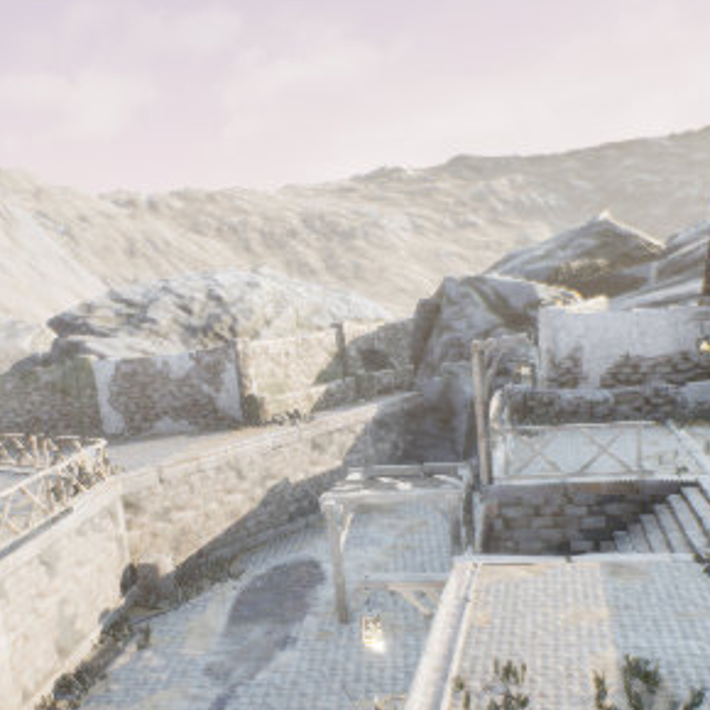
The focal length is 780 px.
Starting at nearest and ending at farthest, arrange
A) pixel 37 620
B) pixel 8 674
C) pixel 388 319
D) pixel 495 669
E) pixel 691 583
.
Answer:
1. pixel 495 669
2. pixel 691 583
3. pixel 8 674
4. pixel 37 620
5. pixel 388 319

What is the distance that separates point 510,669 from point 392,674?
782 cm

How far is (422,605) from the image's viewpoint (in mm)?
12208

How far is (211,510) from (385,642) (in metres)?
8.49

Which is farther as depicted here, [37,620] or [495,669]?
[37,620]

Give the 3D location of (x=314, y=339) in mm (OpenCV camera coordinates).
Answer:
(-1752, -464, 32352)

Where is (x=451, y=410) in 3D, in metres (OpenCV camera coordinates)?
(3.65, 2.32, 30.81)

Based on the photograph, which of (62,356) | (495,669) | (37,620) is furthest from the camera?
(62,356)

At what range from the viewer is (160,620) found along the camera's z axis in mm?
18881

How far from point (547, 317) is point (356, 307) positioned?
2136 cm

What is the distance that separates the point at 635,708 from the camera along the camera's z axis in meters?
7.10

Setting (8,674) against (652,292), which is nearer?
(8,674)

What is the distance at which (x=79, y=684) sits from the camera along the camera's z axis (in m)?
15.4

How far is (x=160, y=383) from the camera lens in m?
29.1

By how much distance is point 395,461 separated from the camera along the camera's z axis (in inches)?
1210

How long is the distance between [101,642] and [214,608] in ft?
10.1

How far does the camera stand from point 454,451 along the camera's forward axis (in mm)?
30098

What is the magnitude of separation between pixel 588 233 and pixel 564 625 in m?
31.3

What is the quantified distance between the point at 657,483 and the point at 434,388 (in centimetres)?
1599

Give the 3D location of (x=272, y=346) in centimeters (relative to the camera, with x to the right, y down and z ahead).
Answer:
(-326, -17, 3045)

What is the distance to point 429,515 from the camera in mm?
26340

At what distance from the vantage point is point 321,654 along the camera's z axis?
16.2 metres

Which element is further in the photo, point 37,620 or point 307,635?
point 307,635
